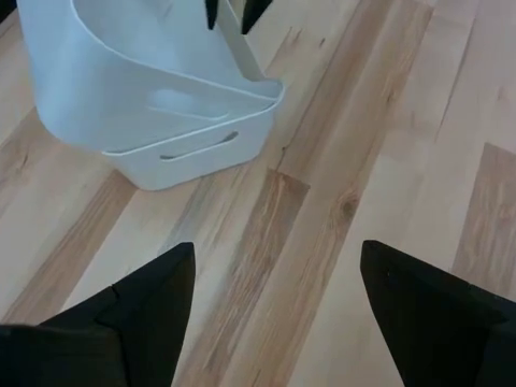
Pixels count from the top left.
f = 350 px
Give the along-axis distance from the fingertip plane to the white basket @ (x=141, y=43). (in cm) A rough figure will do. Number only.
25
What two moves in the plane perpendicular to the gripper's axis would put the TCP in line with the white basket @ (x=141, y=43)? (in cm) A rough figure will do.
left by 11, up by 8
